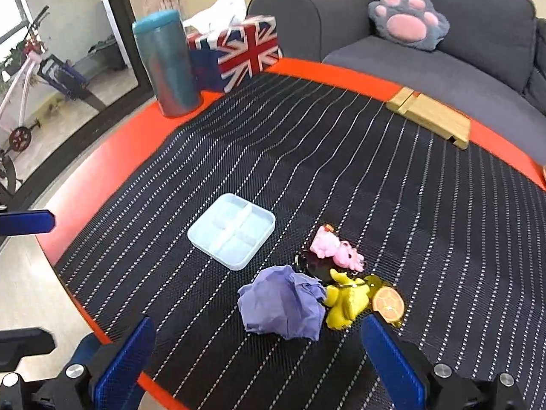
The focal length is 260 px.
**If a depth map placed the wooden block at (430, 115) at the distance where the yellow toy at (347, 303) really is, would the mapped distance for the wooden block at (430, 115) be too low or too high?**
too low

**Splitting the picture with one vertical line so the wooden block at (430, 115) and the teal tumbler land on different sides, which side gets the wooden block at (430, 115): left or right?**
right

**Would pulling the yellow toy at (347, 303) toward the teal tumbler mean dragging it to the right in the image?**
no

